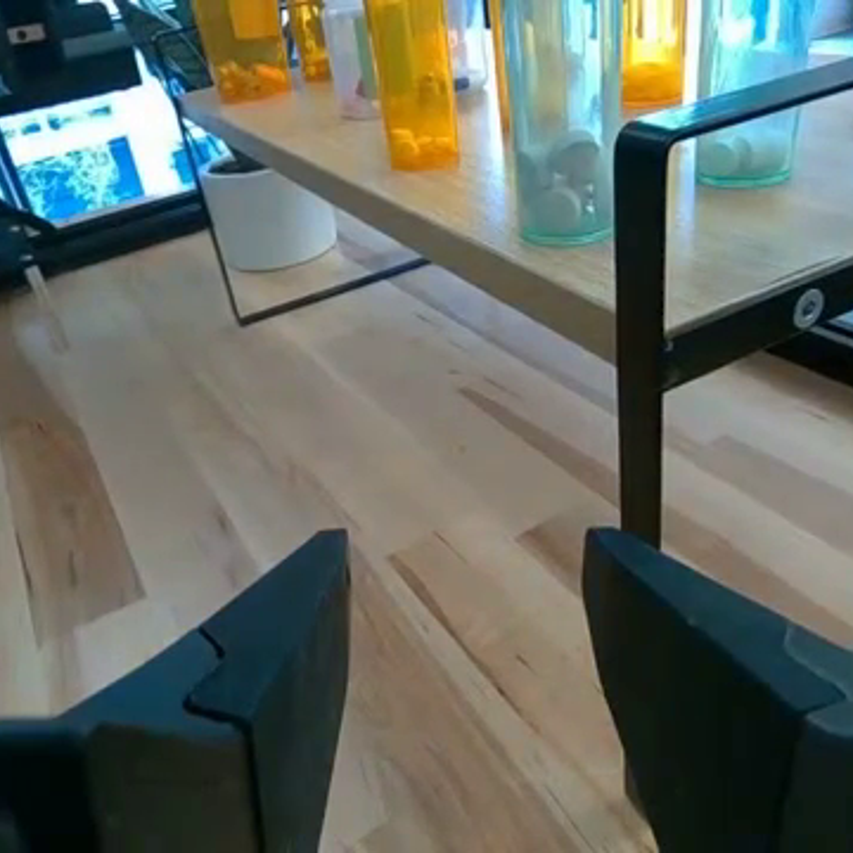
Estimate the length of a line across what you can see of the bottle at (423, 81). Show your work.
True size ≈ 2.1 cm
Edge pixels: (380, 87), (451, 78)
Size in pixels = √((451 − 380)² + (87 − 78)²) = 72 px
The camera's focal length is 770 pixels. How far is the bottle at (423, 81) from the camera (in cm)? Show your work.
Depth = focal length × true size ÷ size in pixels = 770 × 2.1 ÷ 72 = 22.5 cm
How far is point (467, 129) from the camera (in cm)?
27.0
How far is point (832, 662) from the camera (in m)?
0.067
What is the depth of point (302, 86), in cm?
40.0
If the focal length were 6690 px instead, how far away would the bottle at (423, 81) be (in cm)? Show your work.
Depth = focal length × true size ÷ size in pixels = 6690 × 2.1 ÷ 72 = 195.1 cm
